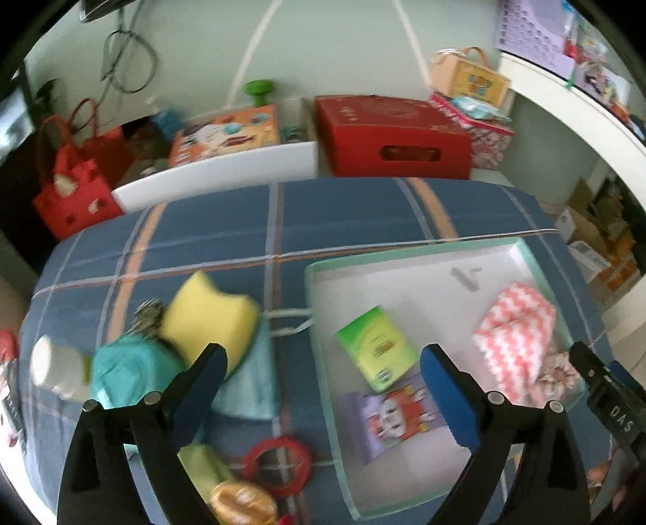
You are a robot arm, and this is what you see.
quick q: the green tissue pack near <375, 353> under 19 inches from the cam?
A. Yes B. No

A. Yes

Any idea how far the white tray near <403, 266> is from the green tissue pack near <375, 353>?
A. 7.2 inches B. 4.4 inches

B. 4.4 inches

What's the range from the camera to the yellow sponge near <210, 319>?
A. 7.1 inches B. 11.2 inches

A. 7.1 inches

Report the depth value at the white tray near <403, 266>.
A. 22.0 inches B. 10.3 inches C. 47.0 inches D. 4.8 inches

B. 10.3 inches

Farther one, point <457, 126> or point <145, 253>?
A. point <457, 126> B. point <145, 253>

A. point <457, 126>

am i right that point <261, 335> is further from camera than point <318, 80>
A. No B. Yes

A. No

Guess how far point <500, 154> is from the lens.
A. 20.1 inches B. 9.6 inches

A. 20.1 inches

